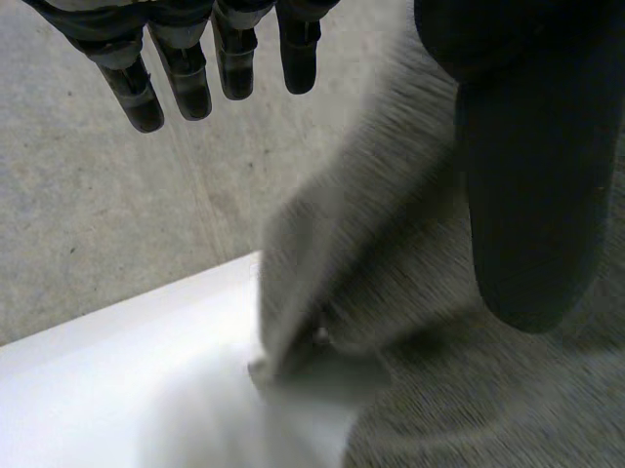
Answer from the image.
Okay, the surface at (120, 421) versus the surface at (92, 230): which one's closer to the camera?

surface at (120, 421)

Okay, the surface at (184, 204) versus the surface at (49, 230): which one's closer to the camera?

surface at (49, 230)

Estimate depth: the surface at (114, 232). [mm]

595

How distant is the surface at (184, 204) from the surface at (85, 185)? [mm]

145

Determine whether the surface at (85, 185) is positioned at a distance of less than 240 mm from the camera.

No.

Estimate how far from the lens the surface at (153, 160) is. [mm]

611

